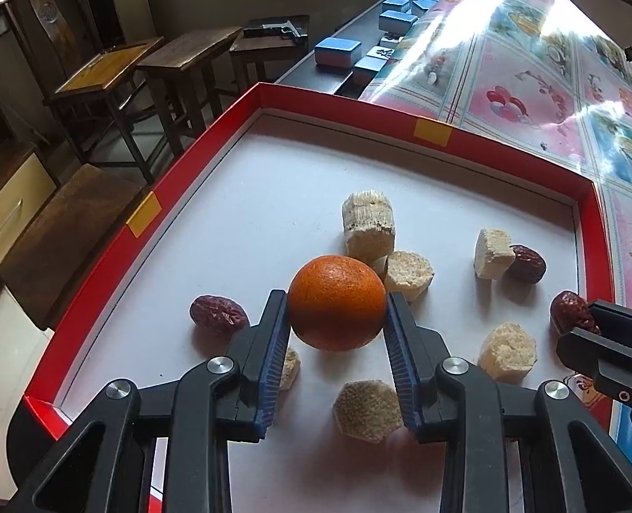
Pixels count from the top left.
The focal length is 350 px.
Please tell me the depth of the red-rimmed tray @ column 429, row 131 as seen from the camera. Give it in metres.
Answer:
About 0.213 m.
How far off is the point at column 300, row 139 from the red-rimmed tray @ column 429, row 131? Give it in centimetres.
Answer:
About 9.2 cm.
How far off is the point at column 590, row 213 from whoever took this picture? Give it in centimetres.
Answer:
About 17.5 cm.
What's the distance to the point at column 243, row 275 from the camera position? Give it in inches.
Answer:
About 7.1 in.
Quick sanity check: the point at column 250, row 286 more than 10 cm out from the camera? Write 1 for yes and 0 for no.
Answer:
1
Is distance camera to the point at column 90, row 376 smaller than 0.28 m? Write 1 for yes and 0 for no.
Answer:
1
